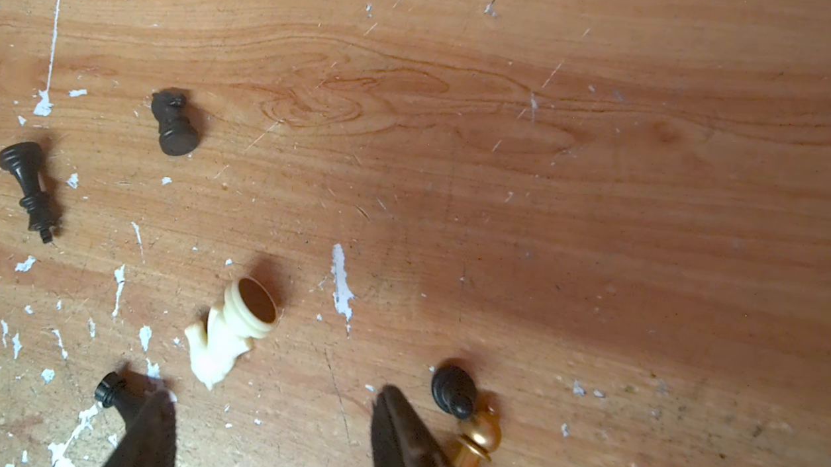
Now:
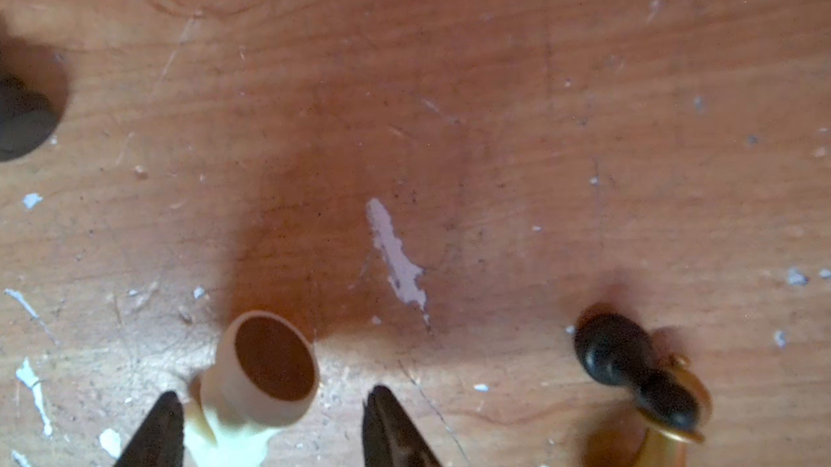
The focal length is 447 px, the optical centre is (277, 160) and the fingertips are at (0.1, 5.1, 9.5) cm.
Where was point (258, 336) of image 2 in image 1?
[252, 289]
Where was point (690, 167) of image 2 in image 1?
[519, 291]
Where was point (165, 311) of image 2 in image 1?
[207, 266]
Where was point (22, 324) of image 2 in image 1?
[131, 244]
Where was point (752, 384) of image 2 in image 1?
[544, 458]
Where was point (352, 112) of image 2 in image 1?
[340, 194]
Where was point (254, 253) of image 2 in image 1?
[265, 251]
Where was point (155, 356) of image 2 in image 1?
[191, 290]
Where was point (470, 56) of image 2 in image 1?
[408, 186]
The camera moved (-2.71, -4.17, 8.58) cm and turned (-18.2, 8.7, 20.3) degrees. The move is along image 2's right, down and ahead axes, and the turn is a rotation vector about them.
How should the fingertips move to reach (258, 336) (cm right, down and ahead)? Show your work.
In image 1: (252, 289)
Lens distortion: small
Corrected for the turn = (252, 289) rotated by (18.2, -8.7, -20.3) degrees = (207, 159)
Shift in y = 159 - 336 = -177 px
Pixels from centre = 159 - 160 = -1 px
Depth = (focal length · move down - pixels from centre · move ahead) / shift = (447 · (-4.17) - (-1) · 8.58) / (-177) = (-1863.99 - (-8.58)) / (-177) = -1855.41 / (-177) = 10.5 cm
Right of the camera ≈ -0.4 cm
Down from the camera ≈ 3.9 cm
Offset = (right, down, depth) - fingertips = (-0.4, 3.9, 10.5) - (0.1, 5.1, 9.5) = (-0.5, -1.2, 1.0) cm
Between the fingers? maybe
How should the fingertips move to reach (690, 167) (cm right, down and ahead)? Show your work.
In image 1: (519, 291)
Lens distortion: small
Corrected for the turn = (519, 291) rotated by (18.2, -8.7, -20.3) degrees = (439, 72)
Shift in x = 439 - 690 = -251 px
Pixels from centre = 439 - 277 = 162 px
Depth = (focal length · move right - pixels from centre · move ahead) / shift = (447 · (-2.71) - 162 · 8.58) / (-251) = (-1211.37 - 1389.96) / (-251) = -2601.33 / (-251) = 10.4 cm
Right of the camera = (x - centre x) · depth / focal length = (690 - 277) · 10.4 / 447 = 9.6 cm
Down from the camera = (y - centre y) · depth / focal length = (167 - 160) · 10.4 / 447 = 0.2 cm
Offset = (right, down, depth) - fingertips = (9.6, 0.2, 10.4) - (0.1, 5.1, 9.5) = (9.5, -4.9, 0.9) cm
Between the fingers? no
